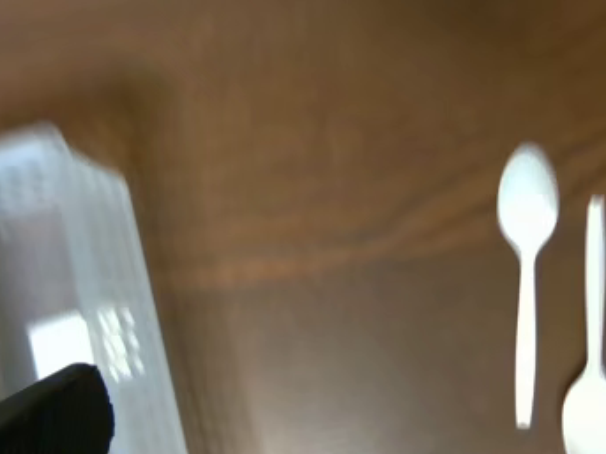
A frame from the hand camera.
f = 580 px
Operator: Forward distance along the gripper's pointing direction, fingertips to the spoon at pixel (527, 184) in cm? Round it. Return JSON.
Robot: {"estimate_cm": 26}
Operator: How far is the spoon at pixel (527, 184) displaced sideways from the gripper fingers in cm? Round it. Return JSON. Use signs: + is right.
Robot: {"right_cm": 10}
